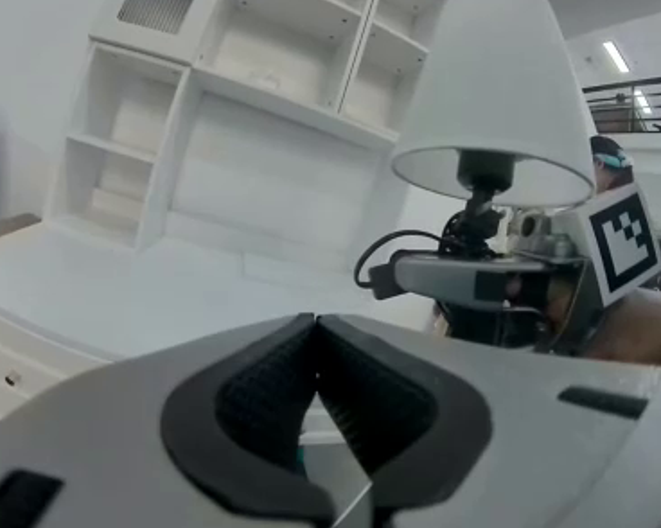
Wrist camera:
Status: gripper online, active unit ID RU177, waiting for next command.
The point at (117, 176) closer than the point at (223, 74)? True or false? False
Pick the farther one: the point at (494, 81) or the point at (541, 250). The point at (541, 250)
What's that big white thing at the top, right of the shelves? A lampshade
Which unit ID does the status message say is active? The active unit ID is RU177.
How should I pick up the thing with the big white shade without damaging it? Hold it by its stem or base rather than squeezing the shade, which could dent.
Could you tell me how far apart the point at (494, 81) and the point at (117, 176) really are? ~1035 mm
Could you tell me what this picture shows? A gripper's dark fingers point toward a white desk with built-in shelves, with a white lampshade and another device bearing a black-and-white marker on the right.
